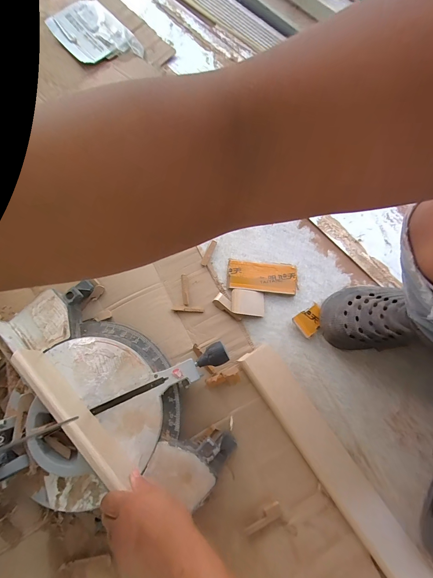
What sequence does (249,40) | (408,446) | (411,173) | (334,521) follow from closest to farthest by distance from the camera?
(411,173) → (334,521) → (408,446) → (249,40)

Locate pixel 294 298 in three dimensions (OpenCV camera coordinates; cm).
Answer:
(16.2, 2.0, 58.8)

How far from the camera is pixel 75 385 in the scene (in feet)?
1.451

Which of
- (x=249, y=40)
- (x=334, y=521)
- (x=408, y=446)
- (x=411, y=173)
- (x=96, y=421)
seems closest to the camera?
(x=411, y=173)

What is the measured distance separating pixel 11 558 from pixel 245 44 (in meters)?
1.209

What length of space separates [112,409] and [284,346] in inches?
13.42

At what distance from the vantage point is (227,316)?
0.570m

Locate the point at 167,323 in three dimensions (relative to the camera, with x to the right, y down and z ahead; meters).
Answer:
(-0.104, 0.072, 0.551)

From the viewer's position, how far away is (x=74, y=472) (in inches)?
15.32

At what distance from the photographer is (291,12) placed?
2.652 feet

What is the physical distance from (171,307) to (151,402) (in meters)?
0.189

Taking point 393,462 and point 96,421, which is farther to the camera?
point 393,462

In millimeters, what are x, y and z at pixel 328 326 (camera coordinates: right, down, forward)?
(212, 72, 536)

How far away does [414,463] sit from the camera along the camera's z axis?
0.515 metres

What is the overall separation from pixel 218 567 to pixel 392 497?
368 mm

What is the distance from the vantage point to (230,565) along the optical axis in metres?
0.452

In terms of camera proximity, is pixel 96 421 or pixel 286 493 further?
pixel 286 493

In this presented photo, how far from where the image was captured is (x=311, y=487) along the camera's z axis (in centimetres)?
48.5

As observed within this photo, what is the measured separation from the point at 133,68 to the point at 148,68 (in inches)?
1.52

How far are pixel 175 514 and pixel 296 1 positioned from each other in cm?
123.5

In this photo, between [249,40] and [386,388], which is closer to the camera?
[386,388]

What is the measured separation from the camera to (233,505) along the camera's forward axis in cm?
47.4

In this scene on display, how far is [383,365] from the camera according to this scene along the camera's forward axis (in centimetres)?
56.0
